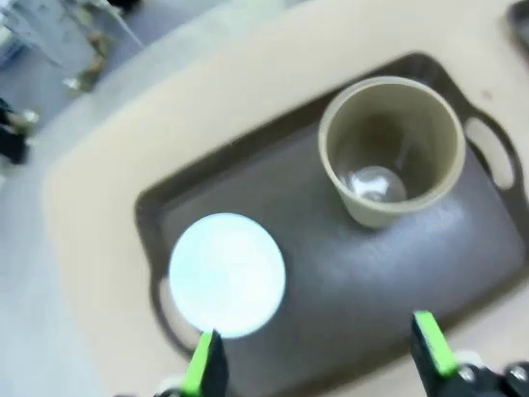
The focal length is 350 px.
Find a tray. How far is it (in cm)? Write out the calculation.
Pixel: (358, 279)
Endpoints: (274, 119), (400, 355)
Apparent span = √((400 - 274)² + (355 - 119)²) = 268 px
Real span ≈ 27.6 cm
Distance from the camera = focal length × real span / apparent span = 350 × 27.6 / 268 = 36.0 cm
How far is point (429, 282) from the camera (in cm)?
33.8
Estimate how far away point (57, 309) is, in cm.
132.4
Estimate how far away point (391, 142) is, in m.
0.300
